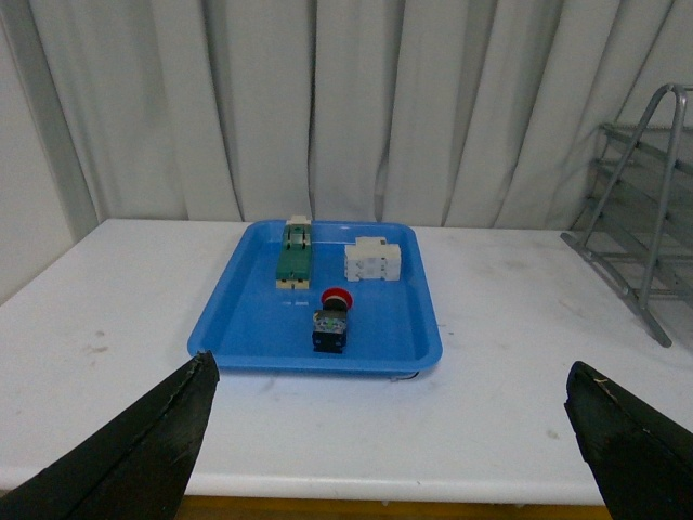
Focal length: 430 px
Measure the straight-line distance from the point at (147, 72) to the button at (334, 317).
45.3 centimeters
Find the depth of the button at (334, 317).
47.8 centimeters
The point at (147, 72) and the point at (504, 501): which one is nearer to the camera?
The point at (504, 501)
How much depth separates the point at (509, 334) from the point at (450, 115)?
11.8 centimeters
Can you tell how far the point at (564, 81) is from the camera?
58.9 centimeters
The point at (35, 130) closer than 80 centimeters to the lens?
Yes
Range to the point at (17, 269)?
58.1 centimeters
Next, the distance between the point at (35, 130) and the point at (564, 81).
73.8 centimeters
